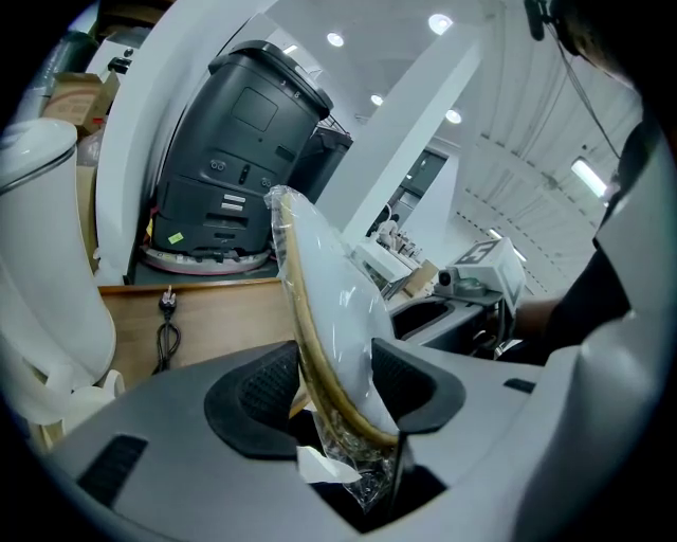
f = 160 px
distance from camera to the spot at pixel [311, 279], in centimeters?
Close to 10.5 centimeters.
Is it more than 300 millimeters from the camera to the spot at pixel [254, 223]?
yes
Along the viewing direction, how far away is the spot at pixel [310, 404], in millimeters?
I'd say 194 millimeters.
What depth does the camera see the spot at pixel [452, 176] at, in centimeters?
Maybe 438.1 centimeters.
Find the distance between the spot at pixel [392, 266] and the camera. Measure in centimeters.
Around 104.7 centimeters.
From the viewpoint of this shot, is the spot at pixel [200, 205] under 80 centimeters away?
yes
